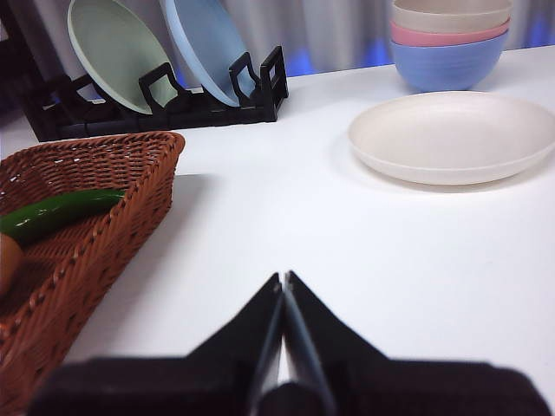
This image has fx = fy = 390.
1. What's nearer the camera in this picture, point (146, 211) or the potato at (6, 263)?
The closer one is the potato at (6, 263).
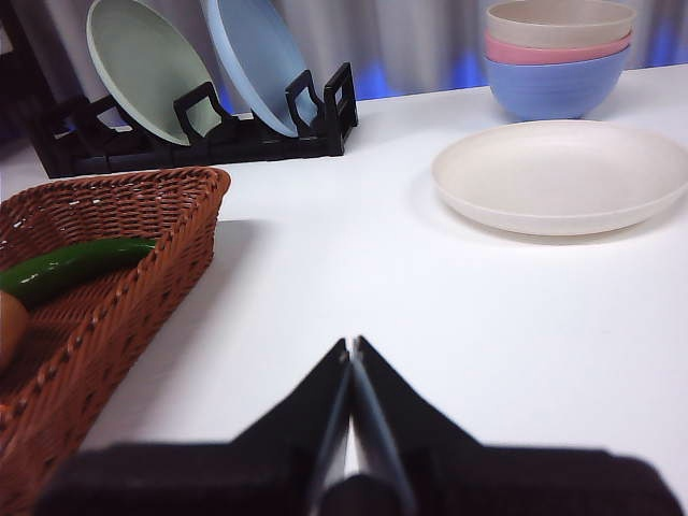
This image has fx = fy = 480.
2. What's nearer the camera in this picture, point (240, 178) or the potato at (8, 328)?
The closer one is the potato at (8, 328).
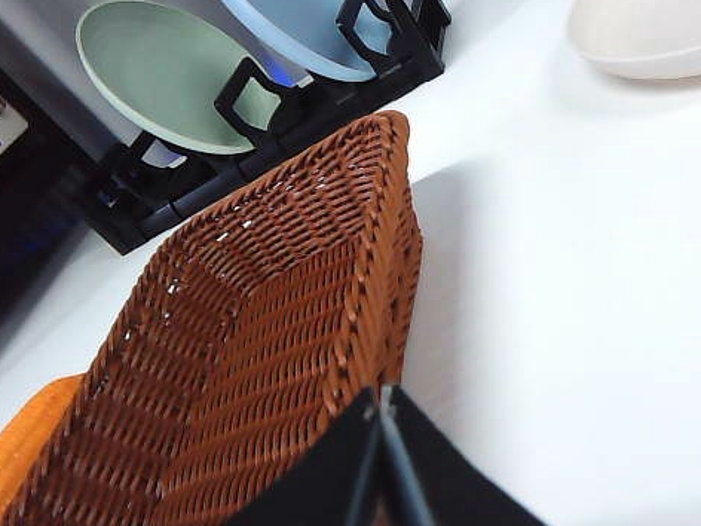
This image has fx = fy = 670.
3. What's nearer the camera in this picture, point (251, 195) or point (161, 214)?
The closer one is point (251, 195).
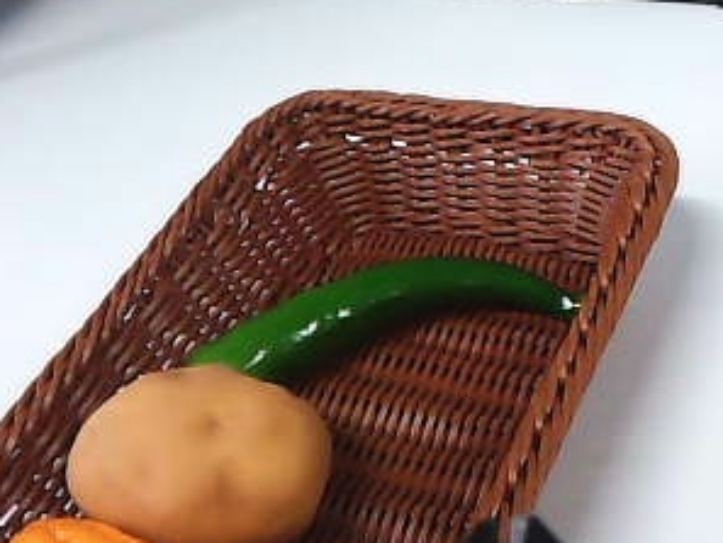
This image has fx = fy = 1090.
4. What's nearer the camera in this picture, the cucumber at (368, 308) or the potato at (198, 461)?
The closer one is the potato.
